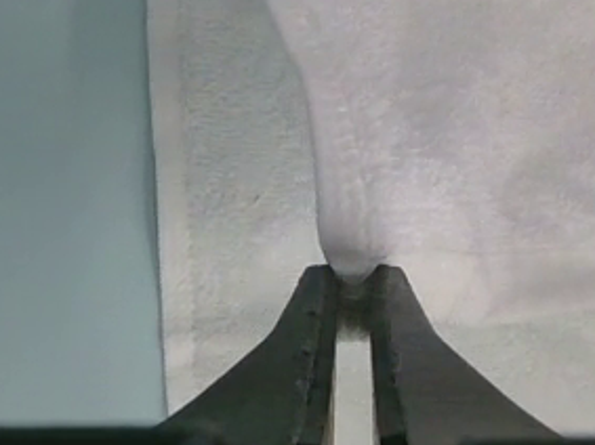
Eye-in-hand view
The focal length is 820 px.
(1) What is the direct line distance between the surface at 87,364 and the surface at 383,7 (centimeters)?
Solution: approx 12.9 centimeters
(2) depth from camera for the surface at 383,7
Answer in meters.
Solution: 0.232 meters from the camera.
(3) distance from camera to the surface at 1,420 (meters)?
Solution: That's 0.228 meters.
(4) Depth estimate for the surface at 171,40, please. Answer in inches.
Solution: Around 8.9 inches.
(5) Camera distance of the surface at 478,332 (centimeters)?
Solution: Depth: 25.8 centimeters.
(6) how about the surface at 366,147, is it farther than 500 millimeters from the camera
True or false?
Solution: False
